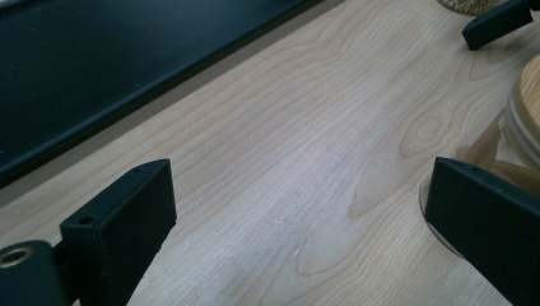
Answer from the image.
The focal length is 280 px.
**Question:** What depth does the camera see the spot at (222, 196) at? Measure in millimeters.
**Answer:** 203 mm

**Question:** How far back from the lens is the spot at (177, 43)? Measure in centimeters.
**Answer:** 25.9 cm

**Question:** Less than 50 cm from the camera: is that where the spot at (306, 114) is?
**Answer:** Yes

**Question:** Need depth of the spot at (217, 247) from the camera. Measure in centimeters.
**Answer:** 18.6 cm

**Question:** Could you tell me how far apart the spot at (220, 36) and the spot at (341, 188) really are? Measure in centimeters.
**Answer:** 18.1 cm

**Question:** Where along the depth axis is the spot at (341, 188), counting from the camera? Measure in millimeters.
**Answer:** 213 mm

